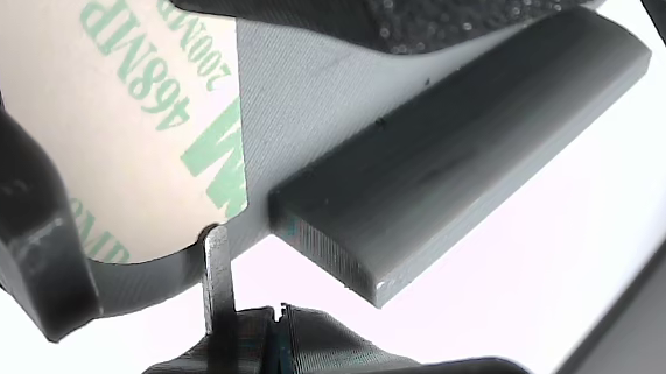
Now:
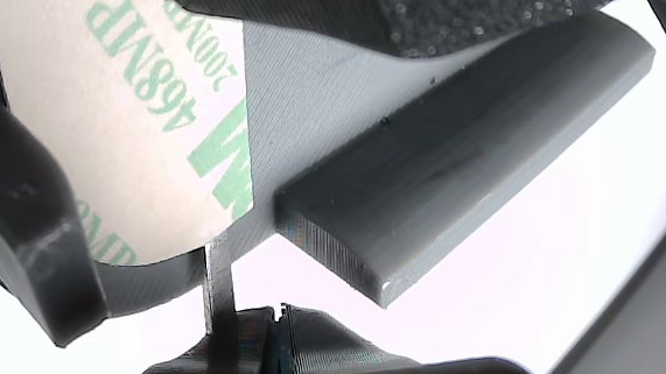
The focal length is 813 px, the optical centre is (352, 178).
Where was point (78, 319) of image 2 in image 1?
[71, 314]
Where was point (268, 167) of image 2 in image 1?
[263, 167]
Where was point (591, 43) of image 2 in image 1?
[587, 44]
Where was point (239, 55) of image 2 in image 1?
[233, 54]
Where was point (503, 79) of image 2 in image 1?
[498, 80]
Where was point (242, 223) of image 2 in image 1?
[236, 222]
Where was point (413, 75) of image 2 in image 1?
[407, 75]
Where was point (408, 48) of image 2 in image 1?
[397, 44]
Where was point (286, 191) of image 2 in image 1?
[280, 192]
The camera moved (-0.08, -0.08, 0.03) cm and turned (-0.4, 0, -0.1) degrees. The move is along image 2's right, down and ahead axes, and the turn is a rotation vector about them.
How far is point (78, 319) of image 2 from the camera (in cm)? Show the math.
Same point in image 1: (71, 314)
Lens distortion: too large to triangulate
Estimated depth ≈ 6.3 cm
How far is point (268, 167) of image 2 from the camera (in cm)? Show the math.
Same point in image 1: (263, 167)
Lens distortion: small
Corrected for the turn = (263, 167) rotated by (0.4, 0, 0.1) degrees = (263, 161)
Parallax in y = 161 - 167 = -6 px, too small to triangulate
Estimated depth ≈ 10.9 cm
